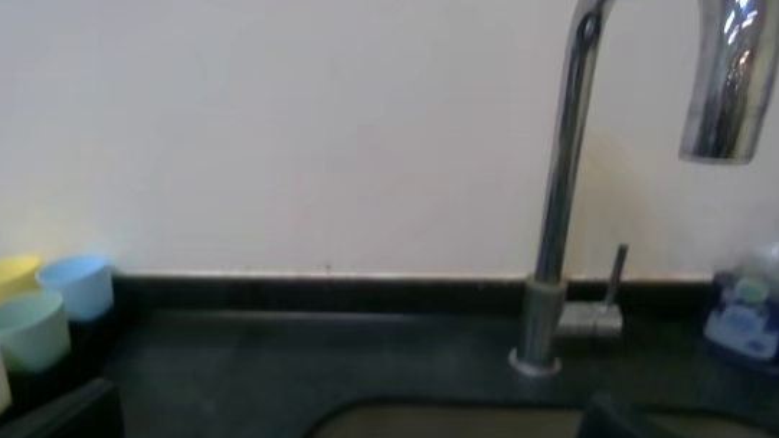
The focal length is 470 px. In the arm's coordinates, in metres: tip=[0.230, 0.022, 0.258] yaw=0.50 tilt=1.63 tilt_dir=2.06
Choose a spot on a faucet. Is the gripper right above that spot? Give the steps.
Faucet: pixel (742, 12)
Going straight down, the gripper lands: below the picture
Offset right in the picture ≈ 0.189 m
Offset up in the picture ≈ 0.178 m
Picture right, in the arm's axes = (cos(yaw), sin(yaw)) = (cos(0.50), sin(0.50)) = (0.878, 0.479)
Picture up, in the arm's axes = (-sin(yaw), cos(yaw)) = (-0.479, 0.878)
Move = offset right · picture right + offset up · picture up = 0.189 · (0.878, 0.479) + 0.178 · (-0.479, 0.878) = (0.081, 0.247) m
Target = tip + move = (0.230, 0.022) + (0.081, 0.247) = (0.311, 0.269) m
Distance to move = √(0.081² + 0.247²) = 0.260 m
Lined up (within 0.02 m)? 0.260 ≥ 0.02, so no
